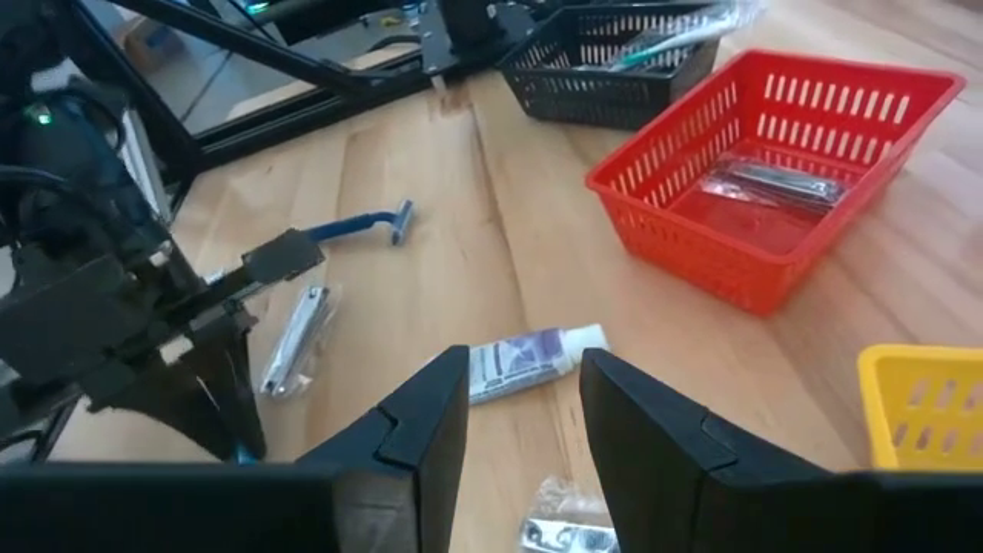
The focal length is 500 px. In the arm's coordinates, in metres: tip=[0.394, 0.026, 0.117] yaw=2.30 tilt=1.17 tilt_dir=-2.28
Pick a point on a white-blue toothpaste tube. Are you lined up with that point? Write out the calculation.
White-blue toothpaste tube: at (519, 361)
Spot straight below the gripper: (611, 547)
Offset right in the image ≈ -0.029 m
Offset up in the image ≈ 0.085 m
Image right, in the arm's axes = (cos(yaw), sin(yaw)) = (cos(2.30), sin(2.30)) = (-0.666, 0.746)
Image up, in the arm's axes = (-sin(yaw), cos(yaw)) = (-0.746, -0.666)
Move = offset right · image right + offset up · image up = -0.029 · (-0.666, 0.746) + 0.085 · (-0.746, -0.666) = (-0.044, -0.078) m
Goal = tip + move = (0.394, 0.026) + (-0.044, -0.078) = (0.350, -0.052) m
Length of the move = √((-0.044)² + (-0.078)²) = 0.090 m
Lined up (within 0.02 m)? 0.090 ≥ 0.02, so no
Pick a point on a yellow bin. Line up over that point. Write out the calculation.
Yellow bin: at (919, 378)
Spot straight below the gripper: (611, 547)
Offset right in the image ≈ 0.110 m
Offset up in the image ≈ 0.026 m
Image right, in the arm's axes = (cos(yaw), sin(yaw)) = (cos(2.30), sin(2.30)) = (-0.666, 0.746)
Image up, in the arm's axes = (-sin(yaw), cos(yaw)) = (-0.746, -0.666)
Move = offset right · image right + offset up · image up = 0.110 · (-0.666, 0.746) + 0.026 · (-0.746, -0.666) = (-0.093, 0.065) m
Goal = tip + move = (0.394, 0.026) + (-0.093, 0.065) = (0.301, 0.091) m
Length of the move = √((-0.093)² + 0.065²) = 0.113 m
Lined up to begin with (within 0.02 m)? 0.113 ≥ 0.02, so no
